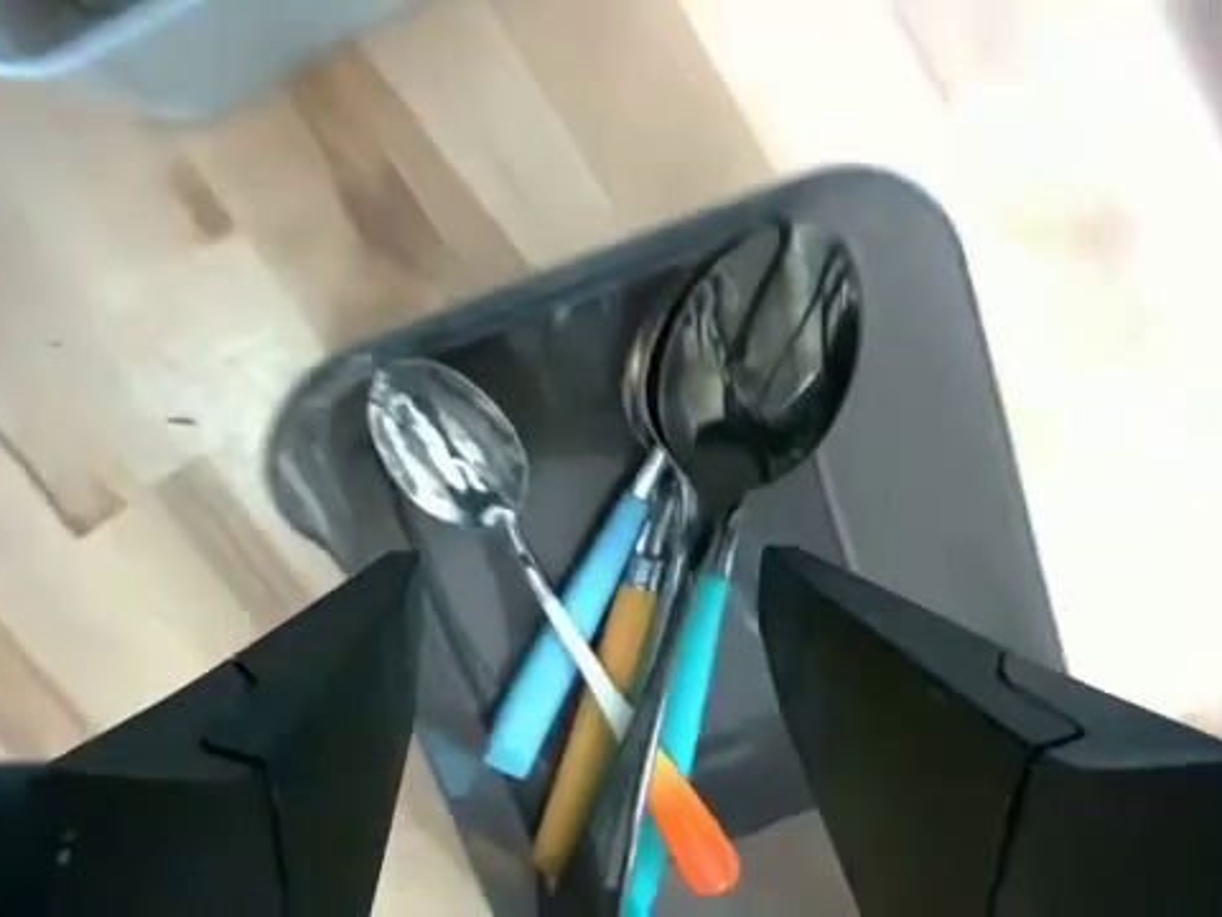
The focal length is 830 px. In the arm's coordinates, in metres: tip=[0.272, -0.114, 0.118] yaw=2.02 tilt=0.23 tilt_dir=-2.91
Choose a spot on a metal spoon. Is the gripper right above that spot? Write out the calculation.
Metal spoon: pixel (451, 454)
Spot straight below the gripper: (544, 457)
Error right in the picture: about -0.026 m
Error up in the picture: about 0.004 m
Picture right, in the arm's axes = (cos(yaw), sin(yaw)) = (cos(2.02), sin(2.02)) = (-0.434, 0.901)
Picture up, in the arm's axes = (-sin(yaw), cos(yaw)) = (-0.901, -0.434)
Move = error right * picture right + error up * picture up = -0.026 * (-0.434, 0.901) + 0.004 * (-0.901, -0.434) = (0.008, -0.025) m
Target = tip + move = (0.272, -0.114) + (0.008, -0.025) = (0.280, -0.139) m
Length of the move = sqrt(0.008^2 + (-0.025)^2) = 0.026 m
Lined up (within 0.02 m)? 0.026 >= 0.02, so no
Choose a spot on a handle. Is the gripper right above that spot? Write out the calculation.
Handle: pixel (589, 752)
Spot straight below the gripper: (544, 457)
Error right in the picture: about 0.012 m
Error up in the picture: about -0.086 m
Picture right, in the arm's axes = (cos(yaw), sin(yaw)) = (cos(2.02), sin(2.02)) = (-0.434, 0.901)
Picture up, in the arm's axes = (-sin(yaw), cos(yaw)) = (-0.901, -0.434)
Move = error right * picture right + error up * picture up = 0.012 * (-0.434, 0.901) + (-0.086) * (-0.901, -0.434) = (0.072, 0.048) m
Target = tip + move = (0.272, -0.114) + (0.072, 0.048) = (0.344, -0.066) m
Length of the move = sqrt(0.072^2 + 0.048^2) = 0.087 m
Lined up (within 0.02 m)? 0.087 >= 0.02, so no
